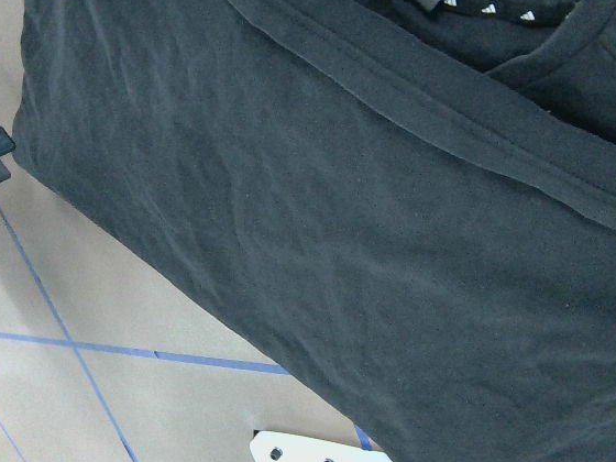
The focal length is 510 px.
Question: Estimate the distance between the camera and the spot at pixel (359,206).
Answer: 32.9 cm

Question: Estimate the distance between the camera and the spot at pixel (419,325).
Answer: 34.8 cm

Question: Estimate the distance between the camera and the spot at pixel (593,447).
Answer: 31.8 cm

Question: Estimate the distance between the camera and the spot at pixel (54,360).
Answer: 69.5 cm

Question: Estimate the distance between the camera and the spot at pixel (615,31).
Answer: 22.4 cm

Question: Estimate the distance between the camera and the spot at pixel (271,151).
Answer: 34.8 cm

